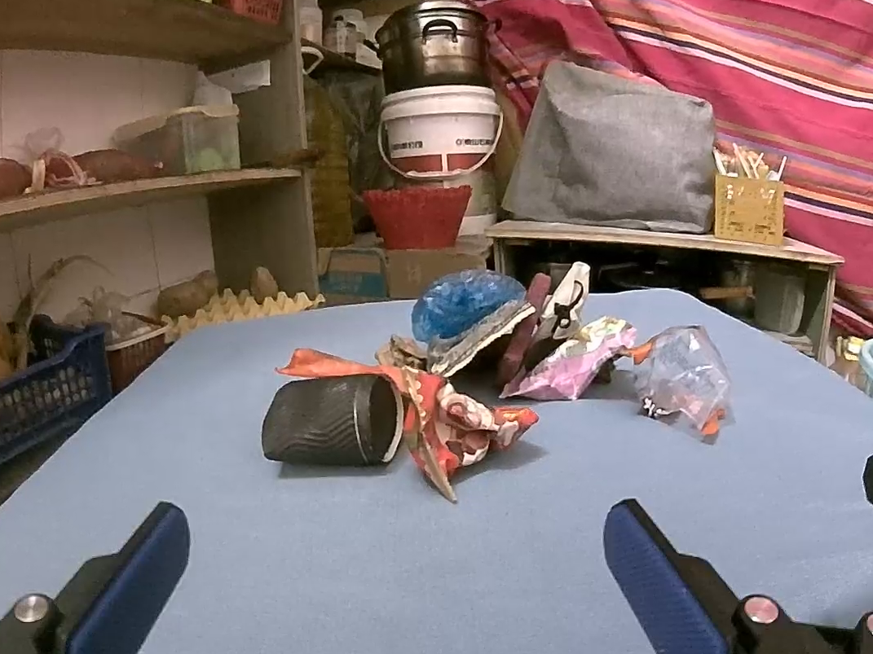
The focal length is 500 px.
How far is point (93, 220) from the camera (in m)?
0.762
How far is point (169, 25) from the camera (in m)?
0.651
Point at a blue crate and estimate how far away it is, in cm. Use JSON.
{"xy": [68, 382], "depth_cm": 51.8}
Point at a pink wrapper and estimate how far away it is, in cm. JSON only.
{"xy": [570, 367], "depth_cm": 37.7}
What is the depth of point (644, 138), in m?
0.870
